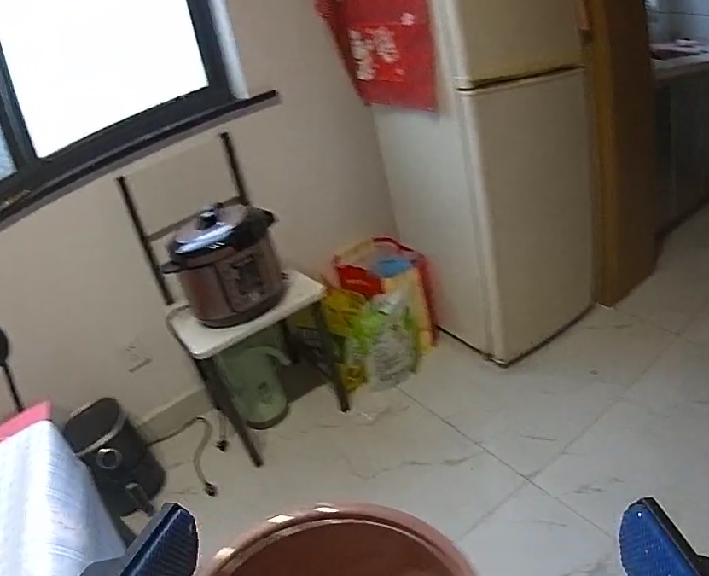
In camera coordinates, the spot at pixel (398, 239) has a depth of 1922 millimeters.
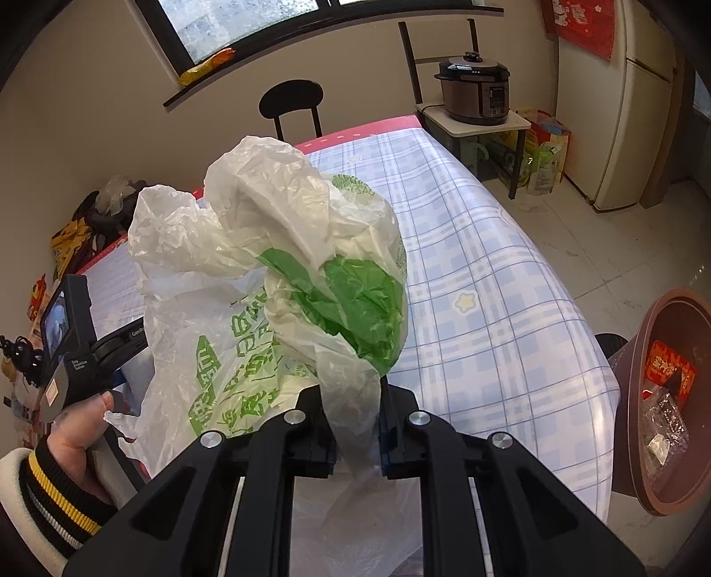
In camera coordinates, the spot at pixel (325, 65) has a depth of 836 millimeters.
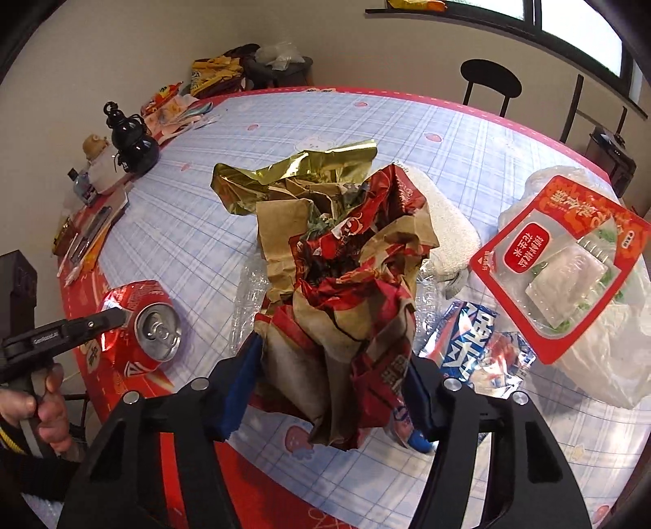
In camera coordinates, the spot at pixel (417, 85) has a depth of 934 millimeters.
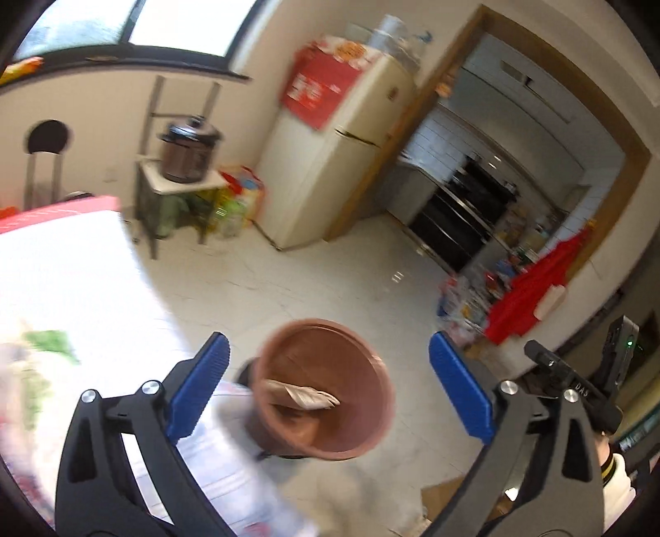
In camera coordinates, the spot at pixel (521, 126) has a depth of 2102 millimeters.
